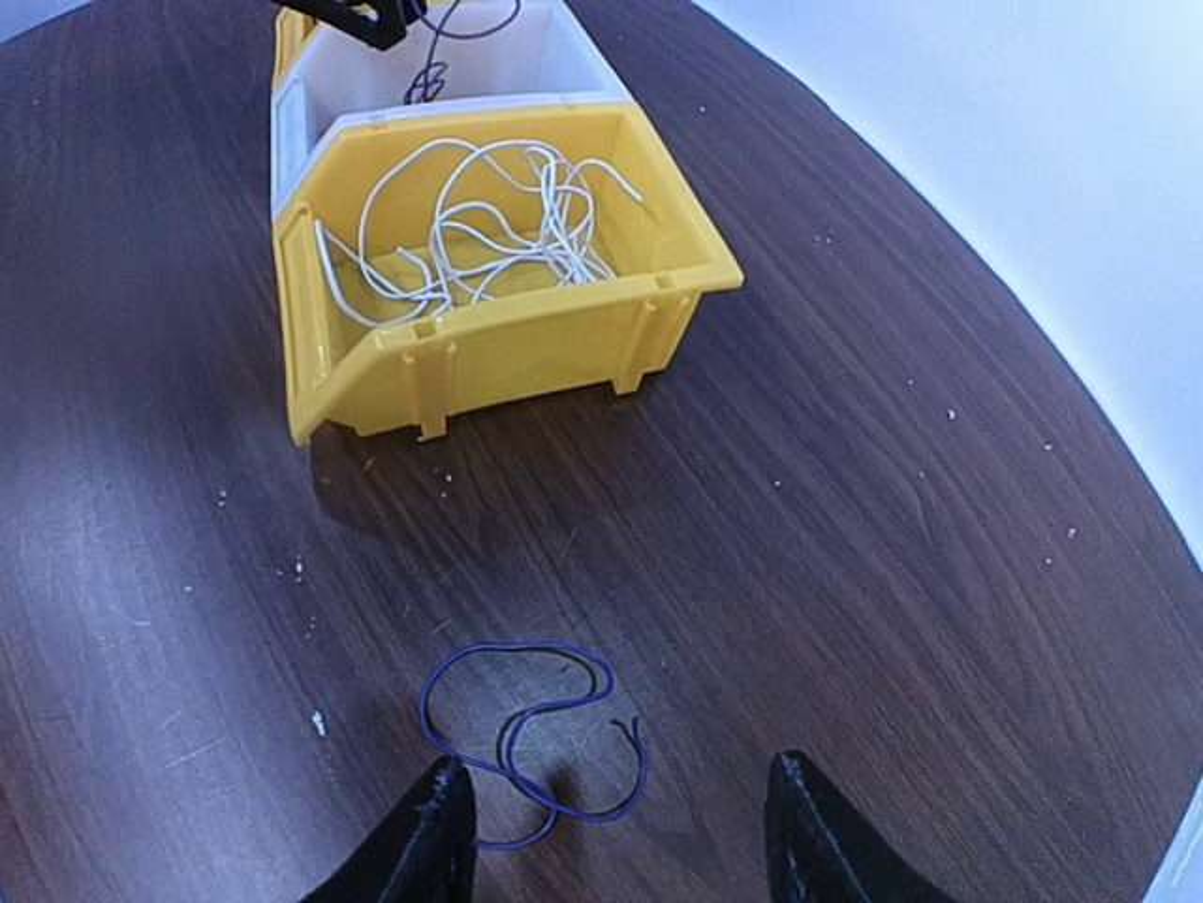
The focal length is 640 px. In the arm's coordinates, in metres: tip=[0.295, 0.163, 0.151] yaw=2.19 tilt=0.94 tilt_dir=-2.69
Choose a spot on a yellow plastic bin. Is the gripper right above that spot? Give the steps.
Yellow plastic bin: pixel (540, 339)
Where the gripper would land: (535, 779)
Offset right in the picture ~ -0.010 m
Offset up in the picture ~ 0.150 m
Picture right, in the arm's axes = (cos(yaw), sin(yaw)) = (cos(2.19), sin(2.19)) = (-0.580, 0.814)
Picture up, in the arm's axes = (-sin(yaw), cos(yaw)) = (-0.814, -0.580)
Move = offset right * picture right + offset up * picture up = -0.010 * (-0.580, 0.814) + 0.150 * (-0.814, -0.580) = (-0.116, -0.095) m
Goal = tip + move = (0.295, 0.163) + (-0.116, -0.095) = (0.179, 0.068) m
Length of the move = sqrt((-0.116)**2 + (-0.095)**2) = 0.150 m
Lined up (within 0.02 m)? 0.150 >= 0.02, so no
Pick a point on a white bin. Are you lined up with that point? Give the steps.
White bin: pixel (540, 61)
Where the gripper would land: (535, 779)
Offset right in the picture ~ -0.025 m
Offset up in the picture ~ 0.387 m
Picture right, in the arm's axes = (cos(yaw), sin(yaw)) = (cos(2.19), sin(2.19)) = (-0.580, 0.814)
Picture up, in the arm's axes = (-sin(yaw), cos(yaw)) = (-0.814, -0.580)
Move = offset right * picture right + offset up * picture up = -0.025 * (-0.580, 0.814) + 0.387 * (-0.814, -0.580) = (-0.301, -0.245) m
Goal = tip + move = (0.295, 0.163) + (-0.301, -0.245) = (-0.006, -0.082) m
Length of the move = sqrt((-0.301)**2 + (-0.245)**2) = 0.388 m
Lined up (within 0.02 m)? 0.388 >= 0.02, so no
